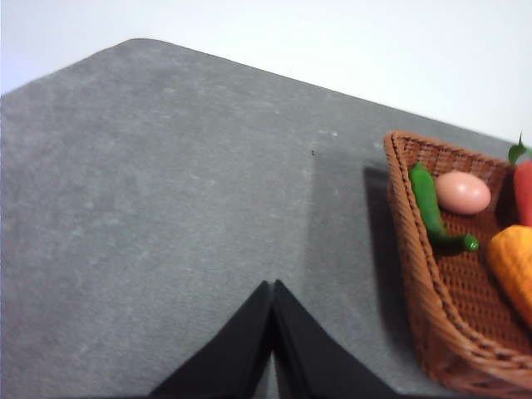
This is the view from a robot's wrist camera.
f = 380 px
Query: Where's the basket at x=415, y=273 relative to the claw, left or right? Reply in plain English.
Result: To center on the basket at x=415, y=273, the arm must translate right.
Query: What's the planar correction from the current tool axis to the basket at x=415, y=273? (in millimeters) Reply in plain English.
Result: To line the gripper up with the basket at x=415, y=273 in its own frame, it should move 89 mm to the right and 56 mm down.
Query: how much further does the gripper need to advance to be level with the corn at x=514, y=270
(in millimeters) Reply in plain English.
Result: Measured along the approach axis, the fingertips are short of the corn at x=514, y=270 by 162 mm.
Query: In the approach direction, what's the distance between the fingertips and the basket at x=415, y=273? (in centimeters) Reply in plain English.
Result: Moving straight along its axis, the tool tip reaches the level of the basket at x=415, y=273 after 10.2 cm.
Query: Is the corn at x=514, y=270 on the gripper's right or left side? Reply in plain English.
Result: To reach the corn at x=514, y=270, the hand has to go right.
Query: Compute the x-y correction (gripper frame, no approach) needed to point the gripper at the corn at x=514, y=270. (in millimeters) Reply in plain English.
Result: The in-plane displacement from the gripper axis to the corn at x=514, y=270 amounts to 194 mm to the right and 90 mm down.
